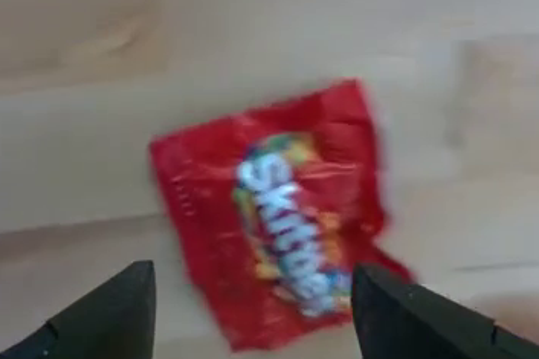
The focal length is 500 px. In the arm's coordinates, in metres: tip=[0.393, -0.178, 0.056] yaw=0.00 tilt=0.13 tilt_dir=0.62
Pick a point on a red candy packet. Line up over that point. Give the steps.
Red candy packet: pixel (264, 171)
Spot straight below the gripper: (228, 219)
Offset right in the image ~ 0.011 m
Offset up in the image ~ 0.014 m
Image right, in the arm's axes = (cos(yaw), sin(yaw)) = (cos(0.00), sin(0.00)) = (1.000, 0.000)
Image up, in the arm's axes = (-sin(yaw), cos(yaw)) = (0.000, 1.000)
Move = offset right * image right + offset up * image up = 0.011 * (1.000, 0.000) + 0.014 * (0.000, 1.000) = (0.011, 0.014) m
Goal = tip + move = (0.393, -0.178) + (0.011, 0.014) = (0.404, -0.164) m
Distance to move = sqrt(0.011**2 + 0.014**2) = 0.018 m
Lined up already (within 0.02 m)? 0.018 < 0.02, so yes
